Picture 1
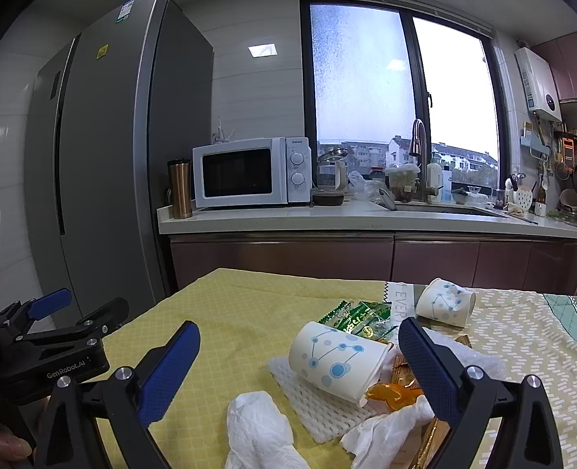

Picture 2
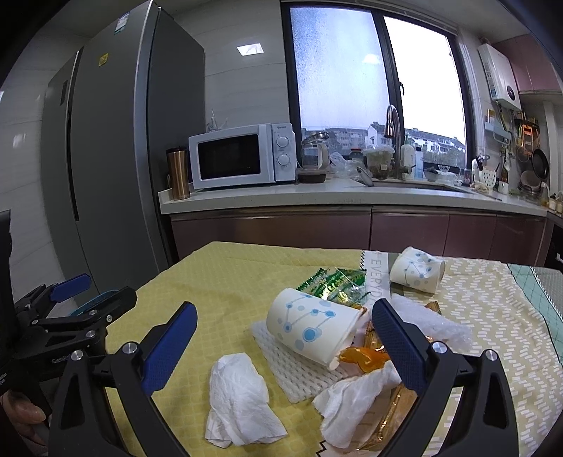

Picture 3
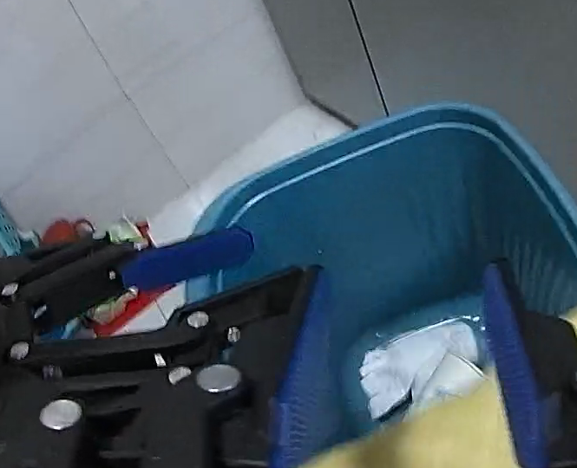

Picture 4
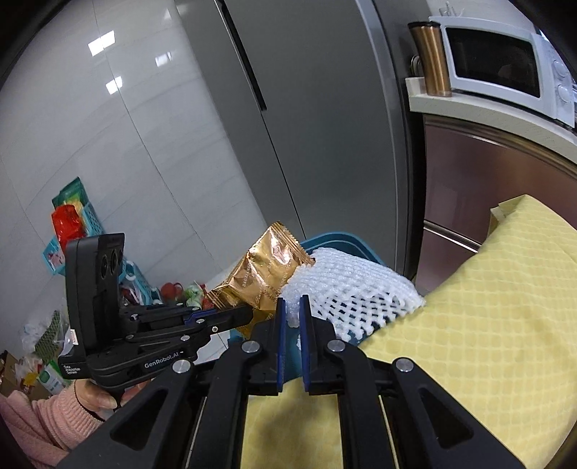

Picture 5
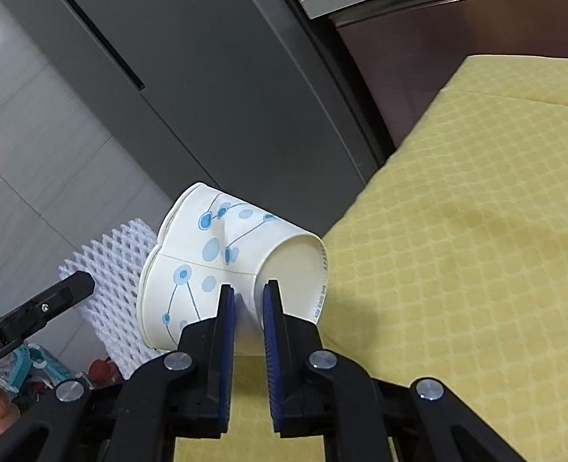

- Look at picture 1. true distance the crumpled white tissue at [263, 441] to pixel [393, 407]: 11.4 cm.
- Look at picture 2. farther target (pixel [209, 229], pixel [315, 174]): Pixel [315, 174].
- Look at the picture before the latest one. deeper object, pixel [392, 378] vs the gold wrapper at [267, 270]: The gold wrapper at [267, 270].
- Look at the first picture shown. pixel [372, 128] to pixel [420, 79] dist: 50.5 cm.
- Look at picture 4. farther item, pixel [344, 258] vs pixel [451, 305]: Pixel [344, 258].
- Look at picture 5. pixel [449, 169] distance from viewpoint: 21.3 cm.
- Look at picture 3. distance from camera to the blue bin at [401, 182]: 33.5 cm.
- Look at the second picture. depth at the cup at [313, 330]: 16.4 cm.
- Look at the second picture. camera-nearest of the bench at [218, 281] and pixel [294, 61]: The bench at [218, 281].
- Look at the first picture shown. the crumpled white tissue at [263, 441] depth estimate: 12.5 cm.
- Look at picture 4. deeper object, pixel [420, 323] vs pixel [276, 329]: Pixel [420, 323].
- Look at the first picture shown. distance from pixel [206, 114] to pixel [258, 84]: 31.5 cm.
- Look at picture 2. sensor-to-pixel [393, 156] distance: 100.9 cm.
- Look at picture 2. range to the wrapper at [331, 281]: 25.4 cm.
